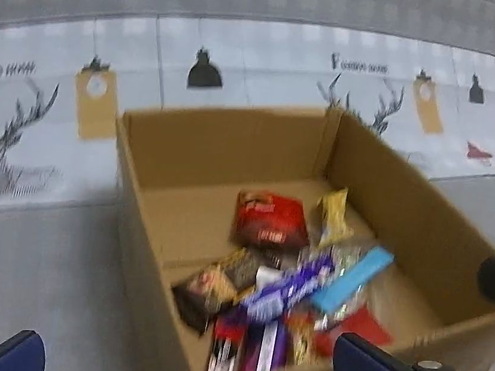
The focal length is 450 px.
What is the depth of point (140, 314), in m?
0.353
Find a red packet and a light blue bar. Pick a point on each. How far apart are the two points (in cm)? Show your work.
Red packet: pixel (270, 221), depth ≈ 47.6 cm
Light blue bar: pixel (354, 287), depth ≈ 38.8 cm
Offset in the image plane ≈ 8.9 cm
Depth offset = 47.6 − 38.8 = 8.8 cm
Total distance = √(offset in the image plane² + depth offset²) = √(8.9² + 8.8²) = 12.5 cm
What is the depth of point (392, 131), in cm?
74.8
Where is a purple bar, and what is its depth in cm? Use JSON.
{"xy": [288, 290], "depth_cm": 36.3}
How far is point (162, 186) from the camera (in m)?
0.532
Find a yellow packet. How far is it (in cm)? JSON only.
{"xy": [334, 212], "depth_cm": 46.3}
